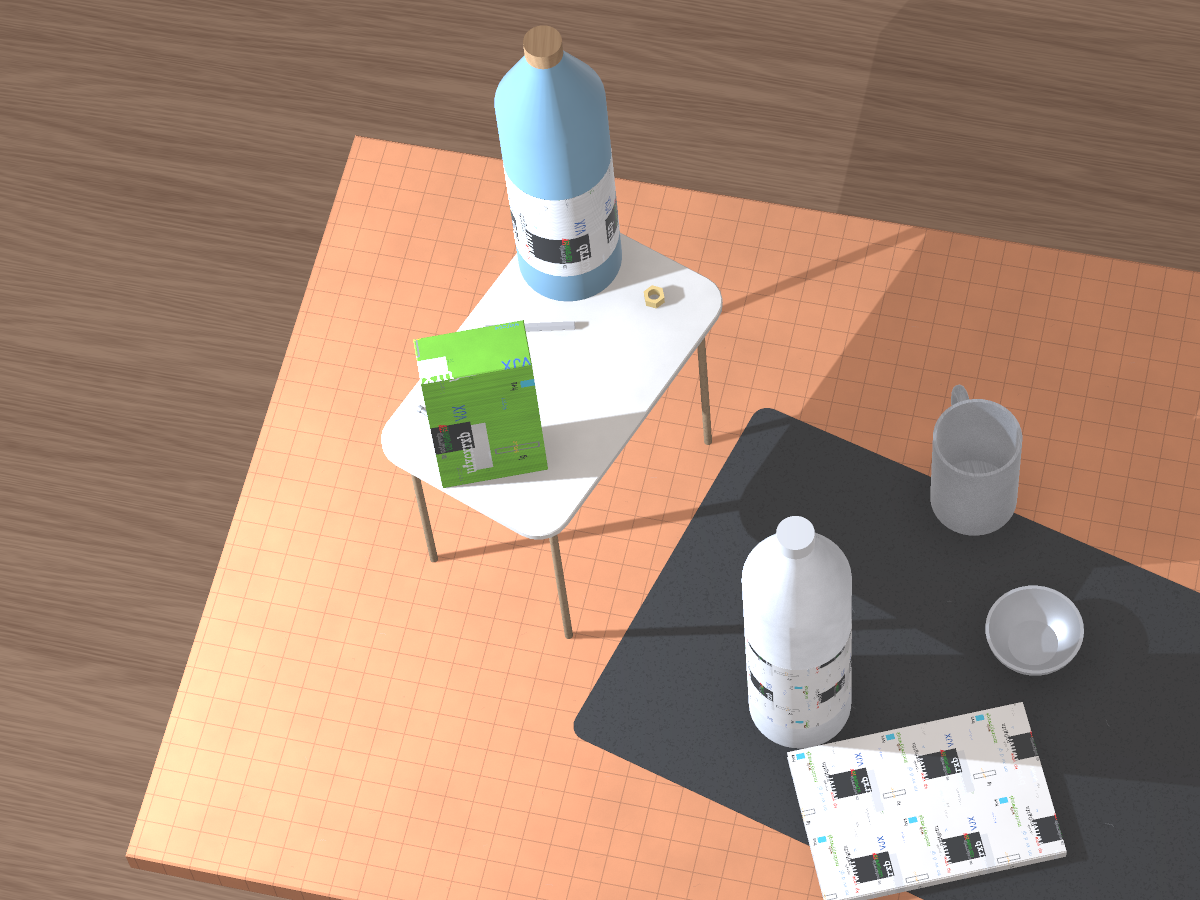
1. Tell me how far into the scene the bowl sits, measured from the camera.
~3.02 meters.
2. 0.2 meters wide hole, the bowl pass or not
Yep.
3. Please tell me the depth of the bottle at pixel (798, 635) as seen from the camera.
~2.79 meters.
